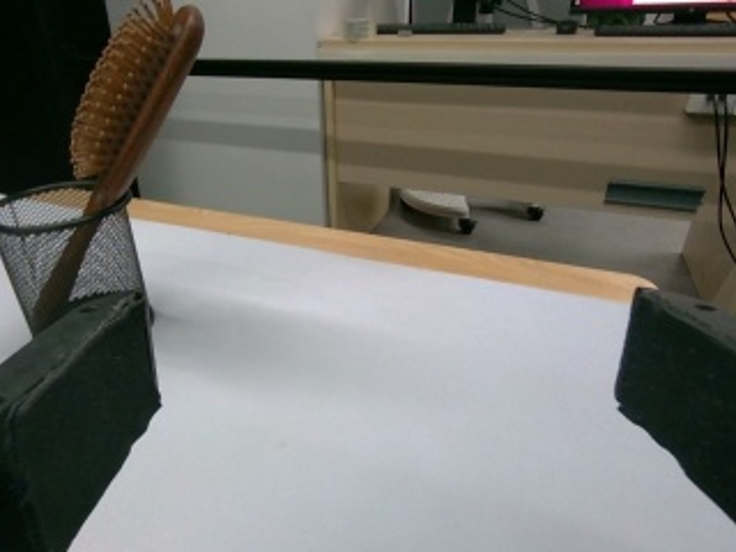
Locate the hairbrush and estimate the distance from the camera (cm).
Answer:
x=132, y=97, 27.7 cm
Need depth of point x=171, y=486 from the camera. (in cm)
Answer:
23.9 cm.
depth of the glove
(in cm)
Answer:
Not found.
